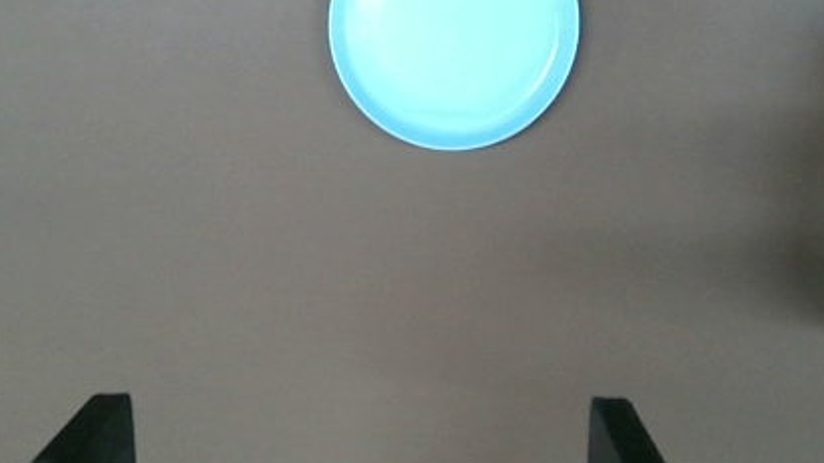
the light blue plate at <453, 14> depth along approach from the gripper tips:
43.0 cm
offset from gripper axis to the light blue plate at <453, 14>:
Right 4.3 cm and up 12.5 cm
